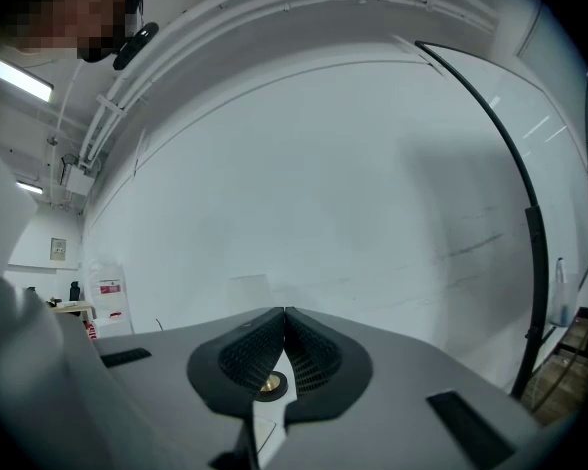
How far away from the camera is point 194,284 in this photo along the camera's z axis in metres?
0.58

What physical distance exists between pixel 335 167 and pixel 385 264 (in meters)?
0.37

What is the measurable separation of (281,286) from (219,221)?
0.37 m

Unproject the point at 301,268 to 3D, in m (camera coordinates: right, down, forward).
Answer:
(0.025, 0.111, 0.492)

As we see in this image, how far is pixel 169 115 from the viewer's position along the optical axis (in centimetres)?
104.0

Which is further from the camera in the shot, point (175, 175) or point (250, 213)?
point (175, 175)

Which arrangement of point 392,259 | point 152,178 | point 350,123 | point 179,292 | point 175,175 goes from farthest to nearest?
point 152,178, point 175,175, point 179,292, point 350,123, point 392,259

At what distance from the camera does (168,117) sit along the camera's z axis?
40.95 inches

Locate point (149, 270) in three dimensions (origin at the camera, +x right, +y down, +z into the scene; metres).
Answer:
(-0.884, 0.223, 0.692)

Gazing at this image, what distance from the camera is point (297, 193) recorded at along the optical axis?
1.753 ft

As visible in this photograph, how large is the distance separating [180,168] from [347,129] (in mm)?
937

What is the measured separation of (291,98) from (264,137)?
0.29 metres

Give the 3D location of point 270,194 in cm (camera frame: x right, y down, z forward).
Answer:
(-8.9, -15.5, 55.9)

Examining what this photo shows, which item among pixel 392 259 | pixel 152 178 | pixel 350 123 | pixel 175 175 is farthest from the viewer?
pixel 152 178

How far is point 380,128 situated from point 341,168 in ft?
0.87

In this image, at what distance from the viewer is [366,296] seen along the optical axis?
43.1 centimetres

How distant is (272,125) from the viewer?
0.61 meters

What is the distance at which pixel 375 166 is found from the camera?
1.581 ft

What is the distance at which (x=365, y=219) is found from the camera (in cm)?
46.7

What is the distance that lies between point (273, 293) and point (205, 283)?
31.5 cm

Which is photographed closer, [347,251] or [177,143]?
[347,251]

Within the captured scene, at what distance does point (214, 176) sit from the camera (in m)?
0.65

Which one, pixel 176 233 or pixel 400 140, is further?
pixel 176 233
